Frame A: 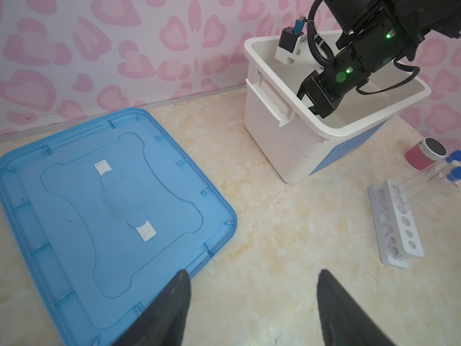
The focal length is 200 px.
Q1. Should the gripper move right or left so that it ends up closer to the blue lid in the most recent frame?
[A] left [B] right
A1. [A]

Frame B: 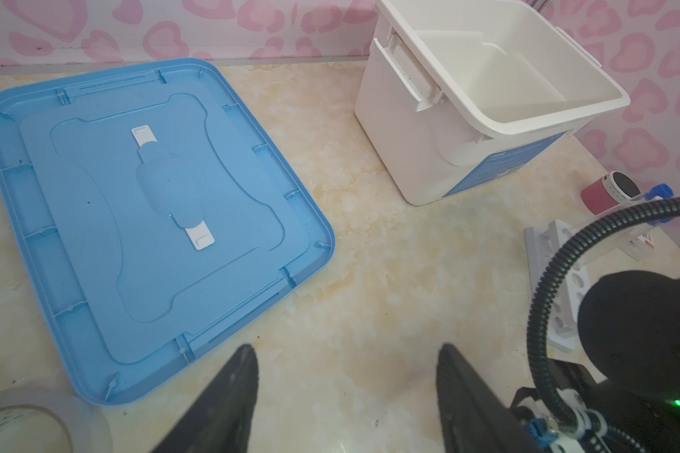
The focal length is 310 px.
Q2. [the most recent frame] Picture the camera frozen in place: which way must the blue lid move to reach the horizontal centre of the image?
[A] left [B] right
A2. [B]

